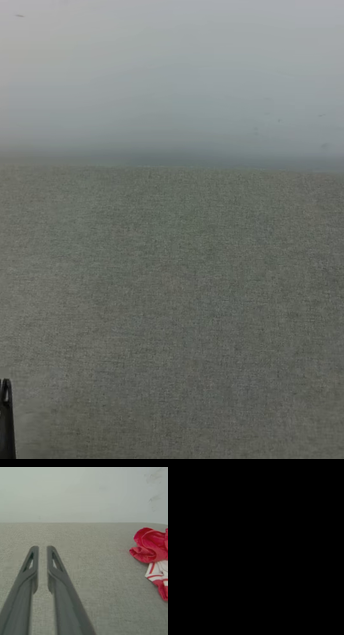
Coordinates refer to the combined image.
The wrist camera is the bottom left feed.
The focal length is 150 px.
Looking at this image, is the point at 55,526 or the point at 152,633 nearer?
the point at 152,633

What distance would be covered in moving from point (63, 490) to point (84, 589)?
0.48 meters

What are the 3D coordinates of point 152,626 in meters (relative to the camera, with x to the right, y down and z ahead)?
(0.085, 0.097, 0.220)

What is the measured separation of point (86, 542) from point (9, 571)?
0.19 meters

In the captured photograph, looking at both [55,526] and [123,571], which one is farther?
[55,526]

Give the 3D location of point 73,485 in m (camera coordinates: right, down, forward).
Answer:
(-0.041, -0.270, 0.592)

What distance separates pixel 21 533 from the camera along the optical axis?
379 mm

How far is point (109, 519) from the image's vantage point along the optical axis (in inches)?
27.20

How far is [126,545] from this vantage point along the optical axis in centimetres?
36.9

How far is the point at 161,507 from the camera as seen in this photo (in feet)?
2.25

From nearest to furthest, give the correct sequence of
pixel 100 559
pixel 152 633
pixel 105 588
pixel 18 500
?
pixel 152 633, pixel 105 588, pixel 100 559, pixel 18 500

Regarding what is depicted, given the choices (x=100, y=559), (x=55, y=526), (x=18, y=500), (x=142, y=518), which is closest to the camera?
(x=100, y=559)

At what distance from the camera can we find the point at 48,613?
205 mm

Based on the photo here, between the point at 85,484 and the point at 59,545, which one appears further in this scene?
the point at 85,484

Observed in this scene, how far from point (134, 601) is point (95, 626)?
0.245 ft

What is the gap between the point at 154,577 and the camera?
28.0 cm

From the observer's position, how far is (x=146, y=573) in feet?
0.98

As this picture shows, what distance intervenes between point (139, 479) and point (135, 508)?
0.389ft

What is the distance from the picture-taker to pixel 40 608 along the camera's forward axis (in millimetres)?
208

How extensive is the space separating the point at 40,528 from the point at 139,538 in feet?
0.83

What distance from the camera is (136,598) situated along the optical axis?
250 millimetres

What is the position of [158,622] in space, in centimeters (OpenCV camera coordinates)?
(9.4, 9.3, 22.5)

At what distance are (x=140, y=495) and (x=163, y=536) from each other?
38.6 centimetres
